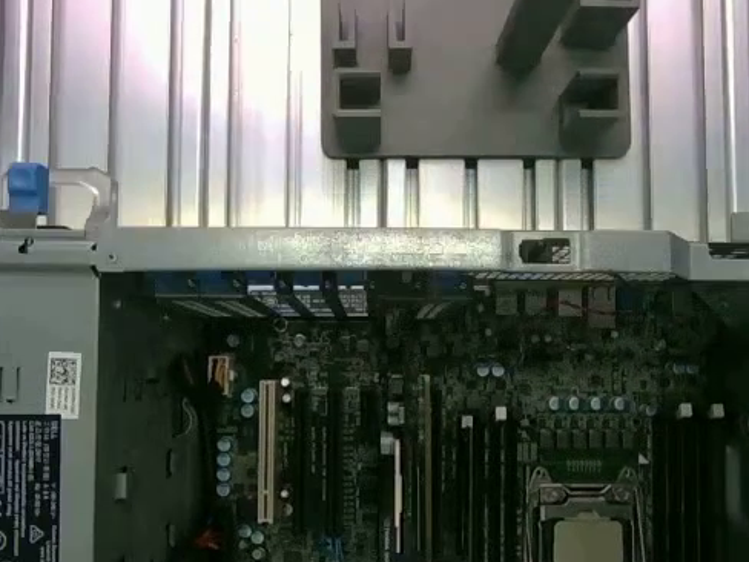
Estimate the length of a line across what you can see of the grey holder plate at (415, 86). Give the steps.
Actual size ≈ 20.5 cm
Edges: (323, 65), (626, 65)
Size in pixels = 626 - 323 = 303 px
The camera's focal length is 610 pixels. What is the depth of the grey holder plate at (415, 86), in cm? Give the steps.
Distance from the camera = focal length × actual size / size in pixels = 610 × 20.5 / 303 = 41.3 cm
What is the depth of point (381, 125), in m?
0.376
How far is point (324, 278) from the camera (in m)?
0.266
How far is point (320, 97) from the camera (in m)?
0.408
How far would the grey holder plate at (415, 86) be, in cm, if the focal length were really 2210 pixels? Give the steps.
Distance from the camera = focal length × actual size / size in pixels = 2210 × 20.5 / 303 = 149.5 cm
